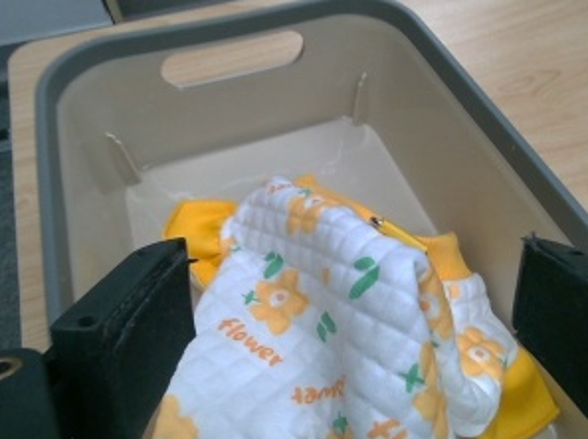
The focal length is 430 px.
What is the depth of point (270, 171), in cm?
28.4
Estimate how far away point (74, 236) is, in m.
0.170
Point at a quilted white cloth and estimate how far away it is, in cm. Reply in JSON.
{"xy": [347, 354], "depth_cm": 13.8}
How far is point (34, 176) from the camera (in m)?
0.279
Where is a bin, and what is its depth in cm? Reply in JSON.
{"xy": [365, 113], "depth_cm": 29.6}
